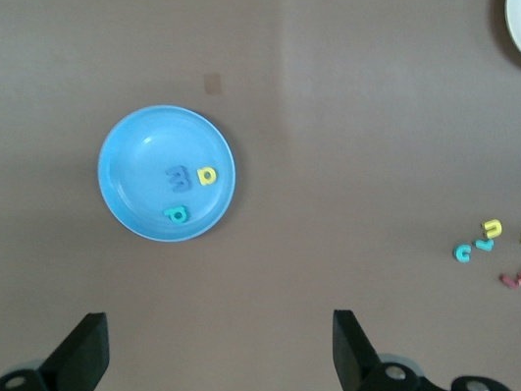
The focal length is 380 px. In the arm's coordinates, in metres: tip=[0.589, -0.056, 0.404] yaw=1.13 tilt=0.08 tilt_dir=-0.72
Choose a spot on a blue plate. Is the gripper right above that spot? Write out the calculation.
Blue plate: pixel (166, 169)
Where the gripper would land: (245, 170)
Error right in the picture ~ -0.118 m
Error up in the picture ~ 0.005 m
Picture right, in the arm's axes = (cos(yaw), sin(yaw)) = (cos(1.13), sin(1.13)) = (0.427, 0.904)
Picture up, in the arm's axes = (-sin(yaw), cos(yaw)) = (-0.904, 0.427)
Move = error right * picture right + error up * picture up = -0.118 * (0.427, 0.904) + 0.005 * (-0.904, 0.427) = (-0.055, -0.105) m
Target = tip + move = (0.589, -0.056) + (-0.055, -0.105) = (0.534, -0.161) m
Distance to move = sqrt((-0.055)**2 + (-0.105)**2) = 0.119 m
Lined up (within 0.02 m)? 0.119 >= 0.02, so no
